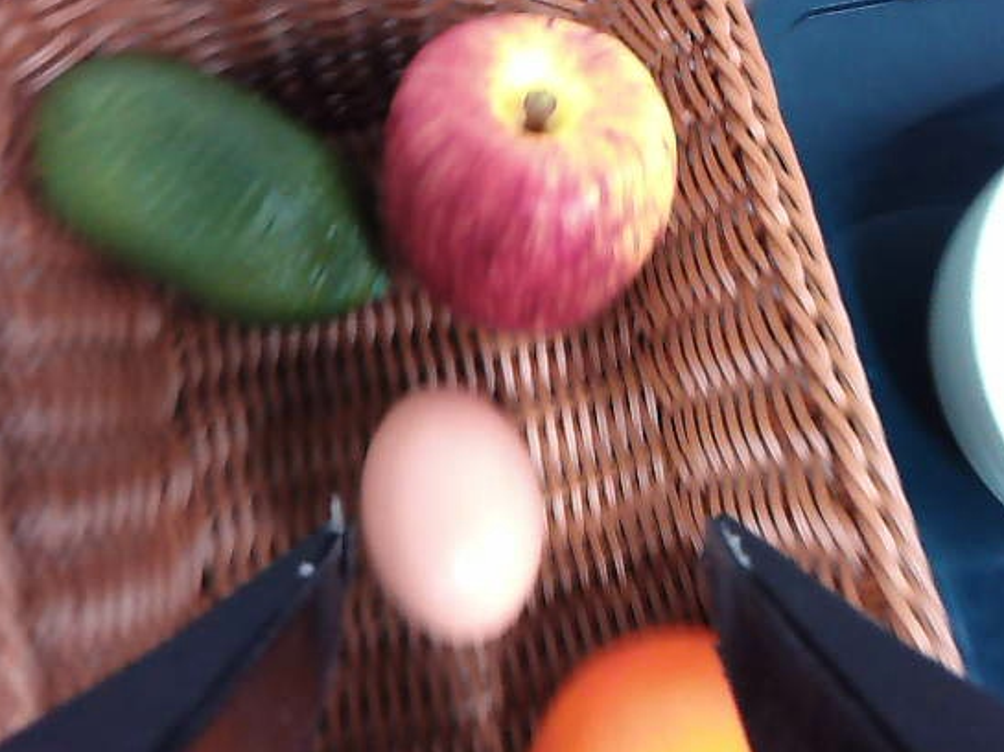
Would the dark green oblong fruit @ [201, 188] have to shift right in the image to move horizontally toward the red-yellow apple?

Yes

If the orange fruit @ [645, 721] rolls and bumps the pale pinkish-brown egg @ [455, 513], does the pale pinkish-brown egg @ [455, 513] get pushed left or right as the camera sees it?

Left

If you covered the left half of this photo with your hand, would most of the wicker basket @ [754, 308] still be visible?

Yes

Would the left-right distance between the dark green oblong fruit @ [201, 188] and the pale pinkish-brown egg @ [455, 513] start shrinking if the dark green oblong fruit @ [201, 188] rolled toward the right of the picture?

Yes

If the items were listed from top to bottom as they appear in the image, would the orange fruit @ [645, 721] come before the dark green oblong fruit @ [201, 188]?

No

